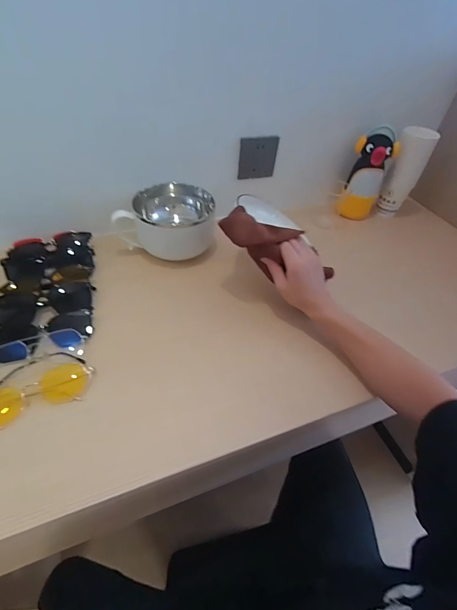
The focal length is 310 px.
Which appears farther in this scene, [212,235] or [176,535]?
[176,535]

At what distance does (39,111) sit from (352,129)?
0.623 meters

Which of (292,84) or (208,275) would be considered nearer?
(208,275)

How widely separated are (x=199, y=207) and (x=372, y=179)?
1.273ft

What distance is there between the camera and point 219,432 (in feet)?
1.727

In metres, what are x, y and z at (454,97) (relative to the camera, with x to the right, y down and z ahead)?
(0.501, -0.460, 0.683)

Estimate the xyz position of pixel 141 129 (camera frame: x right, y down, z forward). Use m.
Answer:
(-0.188, -0.381, 0.667)

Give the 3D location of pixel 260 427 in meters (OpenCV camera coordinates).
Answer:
(0.053, 0.206, 0.519)

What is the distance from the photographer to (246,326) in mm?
547

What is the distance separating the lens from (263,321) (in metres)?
0.537

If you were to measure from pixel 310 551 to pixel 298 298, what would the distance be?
48.6 centimetres

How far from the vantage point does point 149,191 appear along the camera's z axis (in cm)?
55.5

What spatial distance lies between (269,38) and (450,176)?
1.790ft

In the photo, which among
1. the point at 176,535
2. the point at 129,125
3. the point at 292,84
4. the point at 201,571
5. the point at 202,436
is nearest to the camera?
the point at 202,436

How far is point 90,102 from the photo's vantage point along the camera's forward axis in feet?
2.000

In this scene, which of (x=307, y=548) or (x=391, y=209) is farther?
(x=391, y=209)

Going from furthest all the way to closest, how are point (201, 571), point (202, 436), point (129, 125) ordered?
point (129, 125) > point (201, 571) > point (202, 436)

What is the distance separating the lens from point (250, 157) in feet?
2.061

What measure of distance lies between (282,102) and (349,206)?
304 millimetres

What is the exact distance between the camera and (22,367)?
1.374 ft

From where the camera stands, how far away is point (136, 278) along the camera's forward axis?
1.884 feet

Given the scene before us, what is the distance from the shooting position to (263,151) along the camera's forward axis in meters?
0.624

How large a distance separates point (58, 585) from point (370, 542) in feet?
1.876
